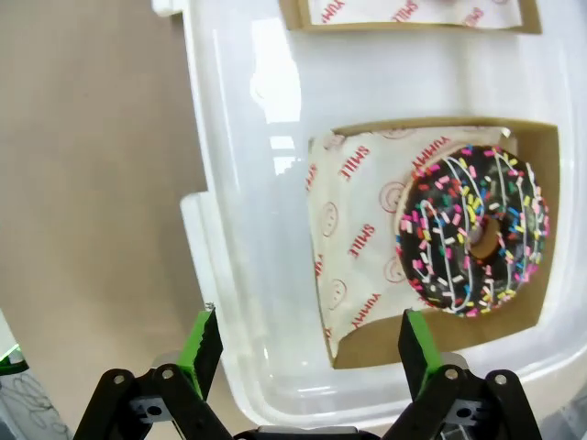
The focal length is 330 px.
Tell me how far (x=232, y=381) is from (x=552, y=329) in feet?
0.84

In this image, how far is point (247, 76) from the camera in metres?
0.16

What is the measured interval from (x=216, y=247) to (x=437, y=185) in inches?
4.57

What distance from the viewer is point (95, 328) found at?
221 millimetres

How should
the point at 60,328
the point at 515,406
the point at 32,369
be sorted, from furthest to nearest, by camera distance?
1. the point at 32,369
2. the point at 60,328
3. the point at 515,406

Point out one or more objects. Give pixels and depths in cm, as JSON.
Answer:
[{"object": "card boat", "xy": [343, 352], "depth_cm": 18.7}]

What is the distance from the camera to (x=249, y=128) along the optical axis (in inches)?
6.69

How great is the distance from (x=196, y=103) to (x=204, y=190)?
54 mm

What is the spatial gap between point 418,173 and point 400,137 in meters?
0.02

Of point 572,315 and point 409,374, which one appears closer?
point 409,374

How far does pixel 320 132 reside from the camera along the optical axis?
0.560ft

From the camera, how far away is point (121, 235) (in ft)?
0.65

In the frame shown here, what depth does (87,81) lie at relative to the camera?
169 millimetres

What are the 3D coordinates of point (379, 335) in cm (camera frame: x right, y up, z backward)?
(5.2, -6.6, -19.2)

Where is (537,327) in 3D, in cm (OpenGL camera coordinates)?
(19.4, -7.9, -20.7)

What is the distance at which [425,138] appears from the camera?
6.46 inches

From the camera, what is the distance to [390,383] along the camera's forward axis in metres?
0.21

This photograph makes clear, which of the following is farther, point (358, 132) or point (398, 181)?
point (398, 181)
